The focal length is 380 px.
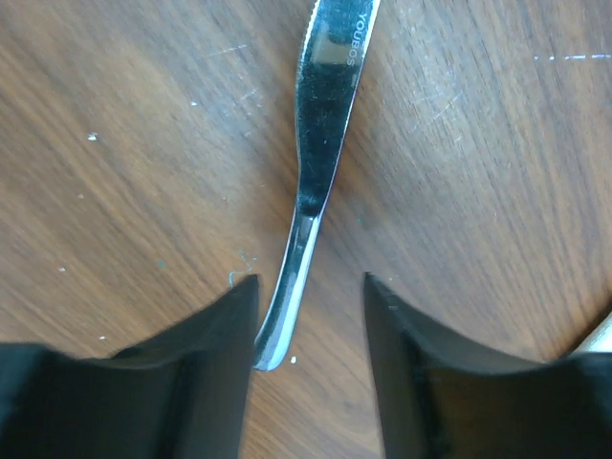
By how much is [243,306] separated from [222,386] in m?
0.03

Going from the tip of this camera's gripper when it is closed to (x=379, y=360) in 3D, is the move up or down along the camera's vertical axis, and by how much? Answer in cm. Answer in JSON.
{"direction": "down", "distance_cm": 2.0}

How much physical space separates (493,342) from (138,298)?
192 millimetres

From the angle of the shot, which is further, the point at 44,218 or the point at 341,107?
the point at 44,218

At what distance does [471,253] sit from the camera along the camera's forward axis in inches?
6.82

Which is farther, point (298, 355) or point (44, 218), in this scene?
point (298, 355)

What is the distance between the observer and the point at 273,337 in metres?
0.20

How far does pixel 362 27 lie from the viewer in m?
0.13

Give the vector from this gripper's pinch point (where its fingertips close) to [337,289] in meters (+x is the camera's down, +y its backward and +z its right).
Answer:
(0.009, -0.039, 0.013)

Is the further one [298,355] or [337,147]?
[298,355]

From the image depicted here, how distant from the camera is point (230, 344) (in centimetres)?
9.6

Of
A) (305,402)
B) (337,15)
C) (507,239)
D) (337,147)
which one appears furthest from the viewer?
(305,402)

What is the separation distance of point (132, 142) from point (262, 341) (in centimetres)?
11.7

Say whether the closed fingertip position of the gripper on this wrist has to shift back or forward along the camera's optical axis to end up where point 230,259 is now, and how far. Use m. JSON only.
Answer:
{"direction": "forward", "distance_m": 0.033}

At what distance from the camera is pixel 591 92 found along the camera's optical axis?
5.29 inches

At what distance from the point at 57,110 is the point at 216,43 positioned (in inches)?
2.82

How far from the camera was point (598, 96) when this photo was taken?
13.5cm

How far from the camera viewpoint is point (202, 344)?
7.8 centimetres

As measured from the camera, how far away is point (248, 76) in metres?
0.14

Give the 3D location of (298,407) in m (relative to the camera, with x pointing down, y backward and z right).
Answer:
(0.111, -0.241, -0.010)

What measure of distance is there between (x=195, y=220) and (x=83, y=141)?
55 millimetres

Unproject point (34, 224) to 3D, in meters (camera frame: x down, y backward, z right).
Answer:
(-0.005, -0.177, -0.133)

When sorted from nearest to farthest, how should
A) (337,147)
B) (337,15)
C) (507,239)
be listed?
1. (337,15)
2. (337,147)
3. (507,239)

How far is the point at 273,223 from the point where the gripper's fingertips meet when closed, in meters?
0.04

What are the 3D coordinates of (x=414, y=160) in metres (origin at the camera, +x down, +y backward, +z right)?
(-0.030, -0.151, 0.041)

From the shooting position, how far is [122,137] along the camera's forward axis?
15.3 cm

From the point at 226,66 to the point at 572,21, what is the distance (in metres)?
0.12
